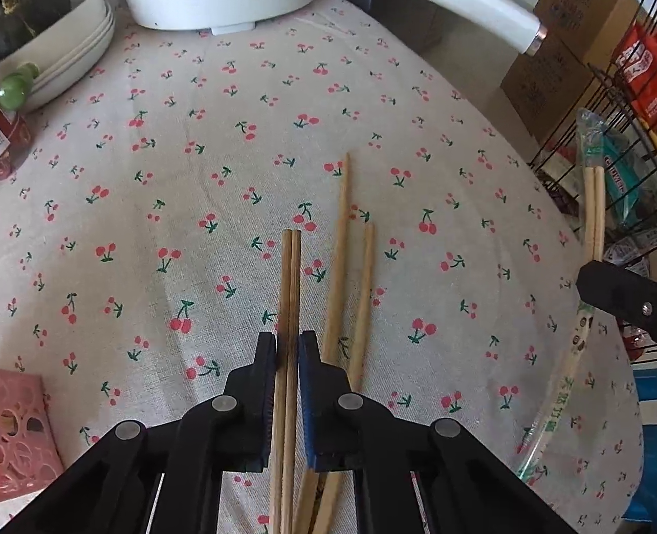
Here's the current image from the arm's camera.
Prompt: Give me the depth of the spot at x=366, y=521.
Response: 1.8in.

Prompt: Along the viewing direction, how far away is the spot at x=256, y=421?
Response: 2.9in.

Prompt: Tell me how far into the scene the spot at x=219, y=94 sits, measured from the camera.
Response: 7.9in.

Prompt: Need depth of the spot at x=37, y=216 from the camera.
Response: 5.8in.

